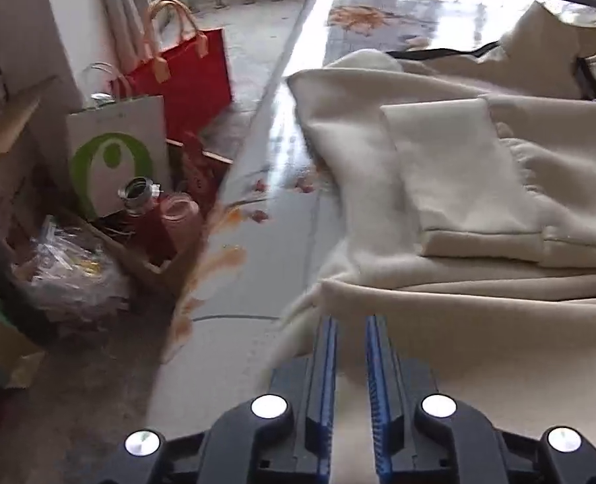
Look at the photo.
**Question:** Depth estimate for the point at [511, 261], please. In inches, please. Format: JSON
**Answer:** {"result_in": 6.8}

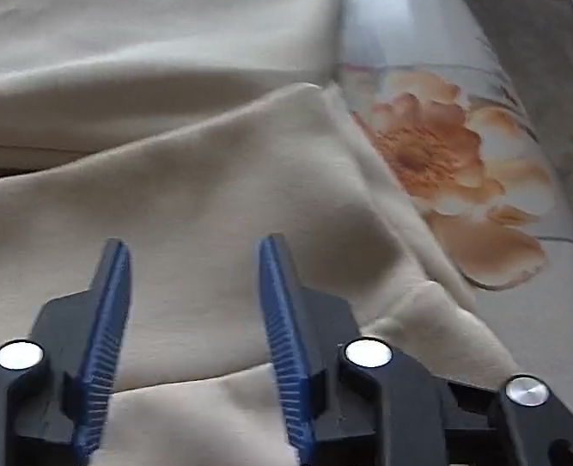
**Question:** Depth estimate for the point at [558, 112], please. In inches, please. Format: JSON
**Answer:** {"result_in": 35.2}

